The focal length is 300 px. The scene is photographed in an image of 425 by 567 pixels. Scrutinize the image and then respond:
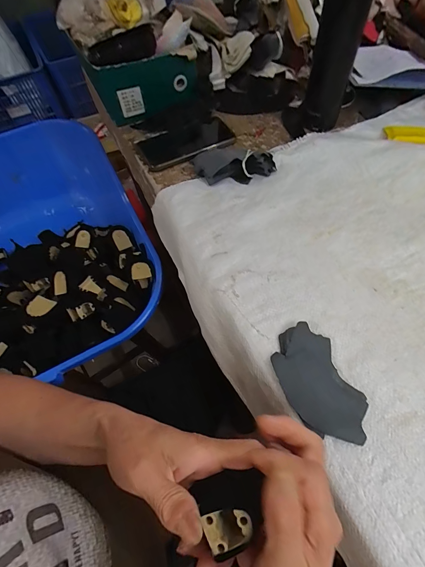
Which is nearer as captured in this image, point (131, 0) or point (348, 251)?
point (348, 251)

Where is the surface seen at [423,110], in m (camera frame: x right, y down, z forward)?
(0.397, -0.322, 0.558)

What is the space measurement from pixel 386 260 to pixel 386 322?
0.308 feet

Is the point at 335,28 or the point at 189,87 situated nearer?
the point at 335,28

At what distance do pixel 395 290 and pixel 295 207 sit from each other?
18.7 cm

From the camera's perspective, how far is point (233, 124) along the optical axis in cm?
59.5

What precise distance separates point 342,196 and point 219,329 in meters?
0.289

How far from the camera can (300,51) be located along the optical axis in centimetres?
59.0

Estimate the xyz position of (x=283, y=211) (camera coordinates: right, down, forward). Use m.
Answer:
(0.110, -0.107, 0.455)

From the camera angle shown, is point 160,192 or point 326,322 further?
point 160,192

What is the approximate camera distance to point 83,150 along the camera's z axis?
0.759 meters

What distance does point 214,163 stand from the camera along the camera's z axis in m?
0.483

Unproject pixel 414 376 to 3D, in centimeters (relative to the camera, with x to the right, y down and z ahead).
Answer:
(23.0, 10.6, 32.1)

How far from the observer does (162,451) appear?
201 mm

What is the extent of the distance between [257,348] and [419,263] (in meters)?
0.257

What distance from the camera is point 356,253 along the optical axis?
410 mm

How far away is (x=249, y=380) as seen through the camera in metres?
0.360

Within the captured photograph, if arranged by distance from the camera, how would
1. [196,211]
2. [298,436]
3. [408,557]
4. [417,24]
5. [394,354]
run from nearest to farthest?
[298,436]
[408,557]
[394,354]
[196,211]
[417,24]

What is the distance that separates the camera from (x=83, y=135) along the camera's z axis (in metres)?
0.743

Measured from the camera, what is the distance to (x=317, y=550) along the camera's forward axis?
0.517ft

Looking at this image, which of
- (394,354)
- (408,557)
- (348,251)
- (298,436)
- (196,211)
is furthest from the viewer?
(196,211)

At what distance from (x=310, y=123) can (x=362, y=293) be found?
1.147 feet

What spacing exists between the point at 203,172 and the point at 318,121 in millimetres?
245
